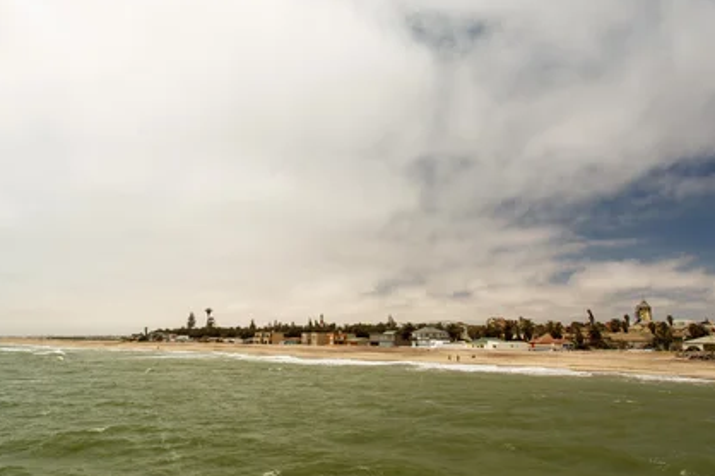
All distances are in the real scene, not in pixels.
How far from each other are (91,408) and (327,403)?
20232 millimetres

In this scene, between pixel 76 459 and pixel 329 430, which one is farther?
pixel 329 430

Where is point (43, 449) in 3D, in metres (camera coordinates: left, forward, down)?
(17.77, 25.28, 12.03)

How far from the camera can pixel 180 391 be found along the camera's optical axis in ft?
165

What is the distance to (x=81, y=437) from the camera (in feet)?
91.5

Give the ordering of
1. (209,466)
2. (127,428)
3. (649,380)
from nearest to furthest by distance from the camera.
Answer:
1. (209,466)
2. (127,428)
3. (649,380)

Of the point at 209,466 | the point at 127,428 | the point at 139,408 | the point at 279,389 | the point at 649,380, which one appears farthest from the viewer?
the point at 649,380

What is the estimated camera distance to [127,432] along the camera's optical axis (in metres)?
29.7

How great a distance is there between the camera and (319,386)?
56.7 meters

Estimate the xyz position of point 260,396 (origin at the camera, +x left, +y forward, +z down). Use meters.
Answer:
(9.97, 47.04, 16.04)

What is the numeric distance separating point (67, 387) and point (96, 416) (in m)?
21.3

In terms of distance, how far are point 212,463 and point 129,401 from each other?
23.3m

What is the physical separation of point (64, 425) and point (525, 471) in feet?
95.9

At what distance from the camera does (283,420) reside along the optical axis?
34778mm

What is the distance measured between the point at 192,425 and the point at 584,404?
1324 inches

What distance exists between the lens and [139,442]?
27.3 meters

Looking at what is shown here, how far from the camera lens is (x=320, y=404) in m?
42.1

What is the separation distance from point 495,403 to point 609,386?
984 inches

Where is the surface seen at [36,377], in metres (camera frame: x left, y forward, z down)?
(45.24, 62.41, 19.93)

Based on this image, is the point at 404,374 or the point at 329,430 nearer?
the point at 329,430

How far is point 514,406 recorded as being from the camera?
42.3m

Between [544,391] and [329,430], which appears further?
[544,391]

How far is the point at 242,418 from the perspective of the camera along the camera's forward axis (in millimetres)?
35166
